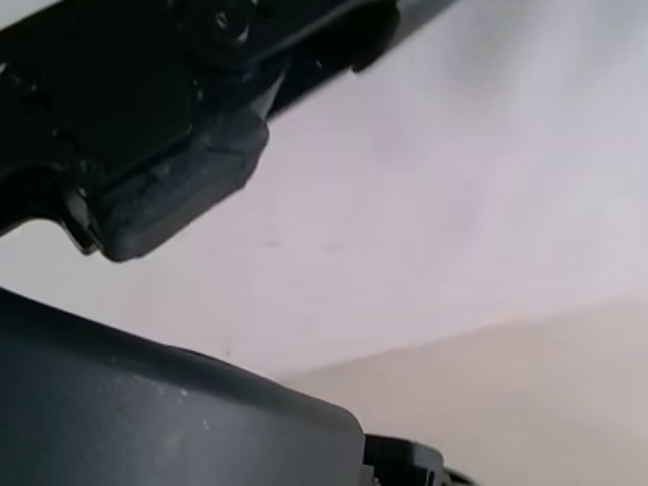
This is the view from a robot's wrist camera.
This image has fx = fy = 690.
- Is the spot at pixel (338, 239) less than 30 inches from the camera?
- yep
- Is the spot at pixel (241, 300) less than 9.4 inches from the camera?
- nope
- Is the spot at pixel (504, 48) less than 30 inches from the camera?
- yep
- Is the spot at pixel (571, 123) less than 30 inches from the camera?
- yep
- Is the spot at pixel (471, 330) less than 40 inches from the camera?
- yep
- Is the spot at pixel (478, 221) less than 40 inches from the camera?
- yep
